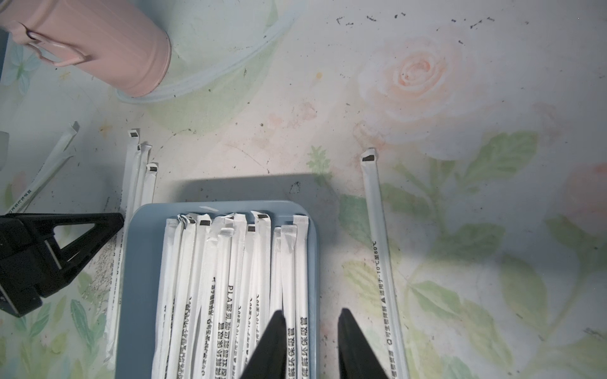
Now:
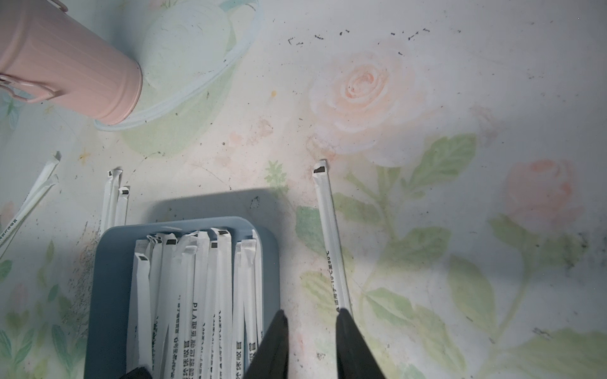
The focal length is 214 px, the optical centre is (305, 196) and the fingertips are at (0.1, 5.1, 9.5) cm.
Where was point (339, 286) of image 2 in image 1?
[385, 277]
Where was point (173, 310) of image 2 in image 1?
[206, 291]
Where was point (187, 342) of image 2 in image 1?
[221, 324]
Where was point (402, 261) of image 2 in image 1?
[452, 255]
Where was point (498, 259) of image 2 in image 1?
[553, 259]
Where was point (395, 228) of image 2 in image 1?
[445, 222]
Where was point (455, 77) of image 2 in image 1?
[519, 71]
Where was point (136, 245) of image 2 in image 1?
[166, 224]
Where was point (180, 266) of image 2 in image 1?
[215, 247]
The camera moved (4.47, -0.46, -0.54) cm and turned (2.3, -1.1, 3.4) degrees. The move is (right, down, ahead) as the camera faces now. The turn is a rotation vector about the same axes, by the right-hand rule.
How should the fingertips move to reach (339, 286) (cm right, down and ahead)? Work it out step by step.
Same point in image 1: (385, 277)
Lens distortion: small
Corrected for the turn = (385, 277) rotated by (-2.3, 1.1, -3.4) degrees = (396, 282)
Shift in x = 396 - 339 = 57 px
Pixels from centre = 396 - 305 = 91 px
Depth = (focal length * move right - pixels from centre * move ahead) / shift = (214 * 4.47 - 91 * (-0.54)) / 57 = (956.58 - (-49.14)) / 57 = 1005.72 / 57 = 17.6 cm
Right of the camera ≈ 2.8 cm
Down from the camera ≈ 7.0 cm
Offset = (right, down, depth) - fingertips = (2.8, 7.0, 17.6) - (0.1, 5.1, 9.5) = (2.7, 1.9, 8.1) cm
Between the fingers? no
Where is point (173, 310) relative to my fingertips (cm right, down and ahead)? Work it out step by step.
Same point in image 1: (206, 291)
Lens distortion: small
Corrected for the turn = (206, 291) rotated by (-2.3, 1.1, -3.4) degrees = (215, 306)
Shift in x = 215 - 173 = 42 px
Pixels from centre = 215 - 305 = -90 px
Depth = (focal length * move right - pixels from centre * move ahead) / shift = (214 * 4.47 - (-90) * (-0.54)) / 42 = (956.58 - 48.6) / 42 = 907.98 / 42 = 21.6 cm
Right of the camera ≈ -13.5 cm
Down from the camera ≈ 10.8 cm
Offset = (right, down, depth) - fingertips = (-13.5, 10.8, 21.6) - (0.1, 5.1, 9.5) = (-13.6, 5.7, 12.1) cm
Between the fingers? no
